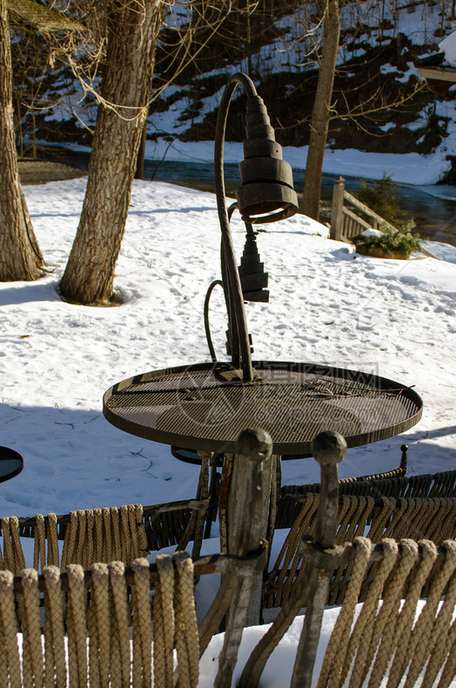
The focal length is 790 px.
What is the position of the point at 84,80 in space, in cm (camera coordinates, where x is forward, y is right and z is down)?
(766, -132, -245)

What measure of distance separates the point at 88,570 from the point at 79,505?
3.22m

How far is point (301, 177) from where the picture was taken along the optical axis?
23126 mm

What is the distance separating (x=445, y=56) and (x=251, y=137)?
421 centimetres

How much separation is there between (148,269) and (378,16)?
25.2m

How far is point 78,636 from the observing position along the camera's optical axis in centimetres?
164

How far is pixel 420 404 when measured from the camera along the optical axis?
3117mm

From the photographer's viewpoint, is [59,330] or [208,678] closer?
[208,678]

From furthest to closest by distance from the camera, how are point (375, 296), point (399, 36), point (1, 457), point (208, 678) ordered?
point (399, 36) > point (375, 296) > point (1, 457) > point (208, 678)

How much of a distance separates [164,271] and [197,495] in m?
6.96

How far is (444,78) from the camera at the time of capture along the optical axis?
6207 mm

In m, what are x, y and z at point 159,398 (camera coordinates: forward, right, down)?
(3.13, -0.27, 0.22)

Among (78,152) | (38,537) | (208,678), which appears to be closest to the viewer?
(208,678)

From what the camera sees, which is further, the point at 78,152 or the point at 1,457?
the point at 78,152

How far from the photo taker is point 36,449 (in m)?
5.51

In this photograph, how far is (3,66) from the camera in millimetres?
8308

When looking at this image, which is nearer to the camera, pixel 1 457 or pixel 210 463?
pixel 210 463

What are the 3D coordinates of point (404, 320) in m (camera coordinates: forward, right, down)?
(8.85, 1.99, -0.26)

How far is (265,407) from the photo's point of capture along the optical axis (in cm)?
293

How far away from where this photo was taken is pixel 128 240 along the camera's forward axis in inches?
444

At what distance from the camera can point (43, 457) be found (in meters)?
5.39

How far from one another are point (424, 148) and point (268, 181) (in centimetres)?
2607

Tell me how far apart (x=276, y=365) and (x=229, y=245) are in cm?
94
